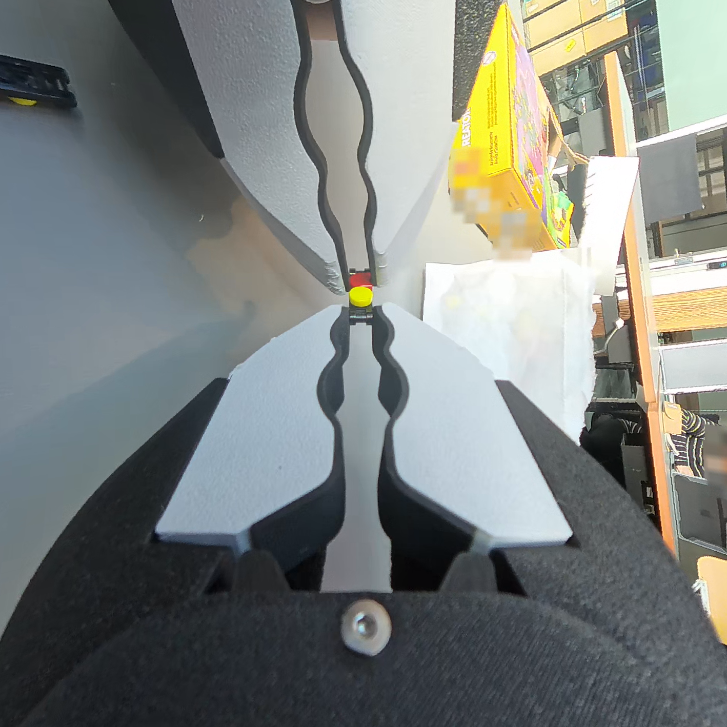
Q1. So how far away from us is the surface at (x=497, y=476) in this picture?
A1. About 74 millimeters.

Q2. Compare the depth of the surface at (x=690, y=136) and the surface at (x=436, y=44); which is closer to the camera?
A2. The surface at (x=436, y=44).

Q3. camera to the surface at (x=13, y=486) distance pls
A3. About 97 millimeters.

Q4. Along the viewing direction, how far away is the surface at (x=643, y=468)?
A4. About 1611 millimeters.

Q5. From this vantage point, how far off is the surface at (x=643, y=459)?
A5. About 1600 millimeters.

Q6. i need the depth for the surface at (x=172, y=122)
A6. About 130 millimeters.

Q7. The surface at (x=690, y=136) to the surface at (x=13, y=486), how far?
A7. About 3288 millimeters.

